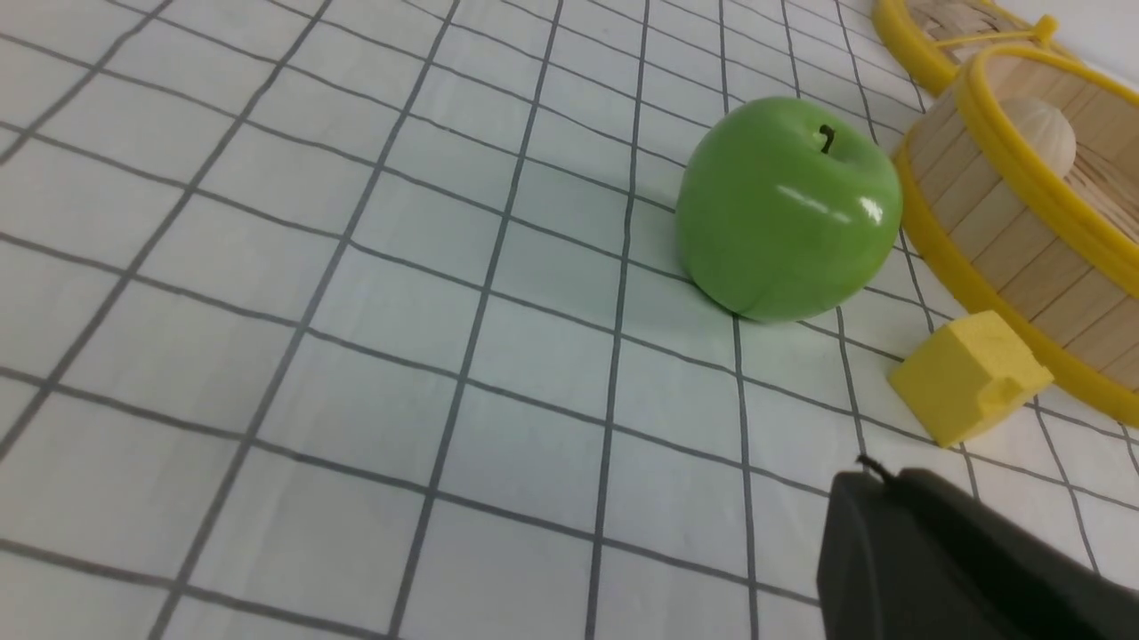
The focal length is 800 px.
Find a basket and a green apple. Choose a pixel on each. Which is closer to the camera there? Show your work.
Basket: at (1021, 232), depth ≈ 35.5 cm
Green apple: at (788, 205), depth ≈ 27.0 cm
Compare the depths: 27.0 < 35.5
Answer: green apple
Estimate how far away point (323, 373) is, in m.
0.231
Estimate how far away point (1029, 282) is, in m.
0.358
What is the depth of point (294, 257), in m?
0.254
